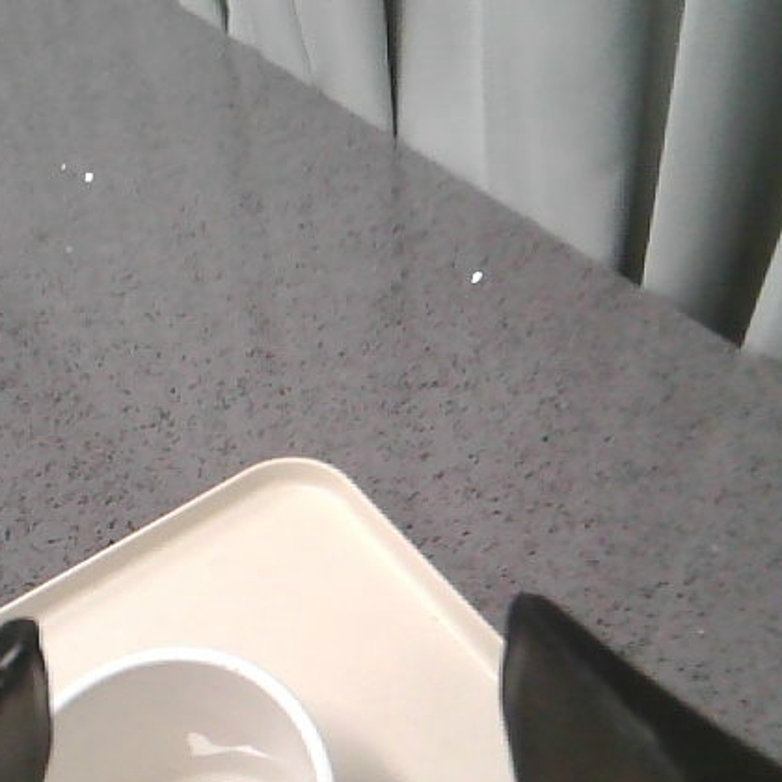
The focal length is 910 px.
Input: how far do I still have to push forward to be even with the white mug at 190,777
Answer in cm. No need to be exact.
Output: 16 centimetres
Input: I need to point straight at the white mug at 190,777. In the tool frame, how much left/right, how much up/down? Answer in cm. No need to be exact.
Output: 3 centimetres left / 16 centimetres down
